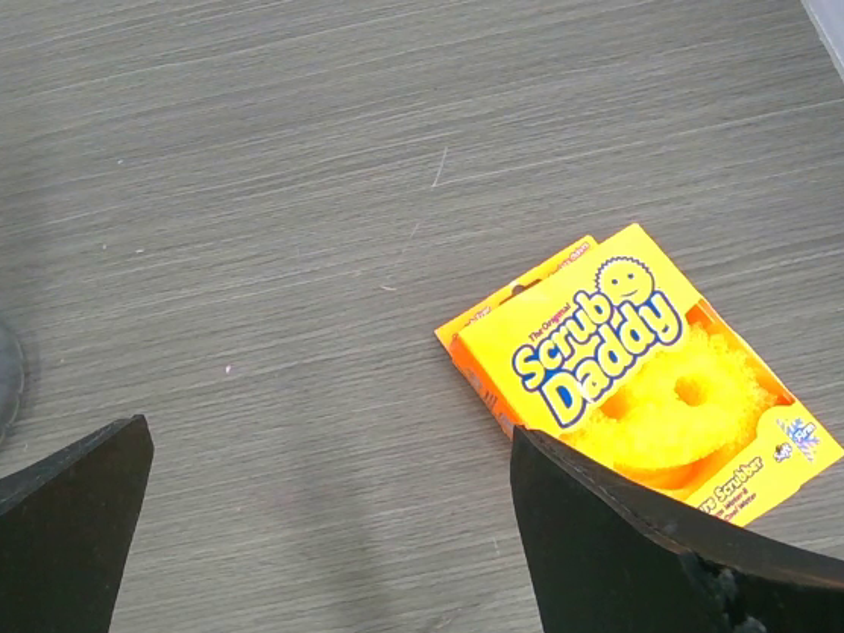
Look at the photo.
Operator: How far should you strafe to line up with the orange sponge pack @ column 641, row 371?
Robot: 13.6 cm right.
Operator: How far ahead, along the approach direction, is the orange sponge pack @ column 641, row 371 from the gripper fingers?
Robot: Around 10.0 cm to go.
